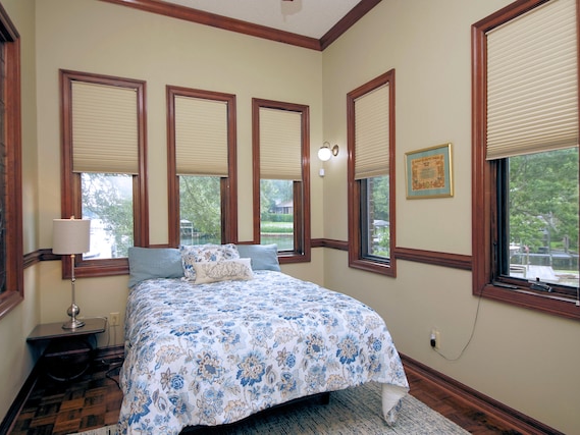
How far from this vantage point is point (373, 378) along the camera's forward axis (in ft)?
7.21

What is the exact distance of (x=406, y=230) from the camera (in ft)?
10.2

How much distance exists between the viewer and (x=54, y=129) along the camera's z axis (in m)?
3.24

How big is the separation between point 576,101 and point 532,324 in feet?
4.19

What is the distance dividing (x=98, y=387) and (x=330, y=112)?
11.5 ft

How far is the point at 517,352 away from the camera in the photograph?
7.27 ft

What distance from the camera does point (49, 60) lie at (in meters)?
3.22

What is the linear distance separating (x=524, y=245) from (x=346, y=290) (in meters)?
2.00

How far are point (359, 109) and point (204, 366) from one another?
2.91 metres

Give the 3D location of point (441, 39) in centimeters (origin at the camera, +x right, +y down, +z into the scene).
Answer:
(115, -135, 274)

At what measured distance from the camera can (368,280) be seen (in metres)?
3.64

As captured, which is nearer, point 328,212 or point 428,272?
point 428,272

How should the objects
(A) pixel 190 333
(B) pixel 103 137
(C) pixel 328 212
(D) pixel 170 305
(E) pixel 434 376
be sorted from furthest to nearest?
1. (C) pixel 328 212
2. (B) pixel 103 137
3. (E) pixel 434 376
4. (D) pixel 170 305
5. (A) pixel 190 333

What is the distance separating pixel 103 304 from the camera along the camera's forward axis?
3.40m

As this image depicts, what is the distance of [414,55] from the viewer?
9.83 ft

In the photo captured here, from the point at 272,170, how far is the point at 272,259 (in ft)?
3.39

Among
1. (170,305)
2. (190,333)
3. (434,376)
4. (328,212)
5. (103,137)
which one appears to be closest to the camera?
(190,333)

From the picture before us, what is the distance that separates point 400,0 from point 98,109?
2871 millimetres

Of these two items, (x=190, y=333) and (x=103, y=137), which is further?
(x=103, y=137)

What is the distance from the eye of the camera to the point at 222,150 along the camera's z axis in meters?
3.92

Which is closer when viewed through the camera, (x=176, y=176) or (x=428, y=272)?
(x=428, y=272)

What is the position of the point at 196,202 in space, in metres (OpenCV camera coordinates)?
(-0.98, -0.16, 3.84)

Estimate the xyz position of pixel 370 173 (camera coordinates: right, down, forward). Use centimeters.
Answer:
(80, -43, 359)
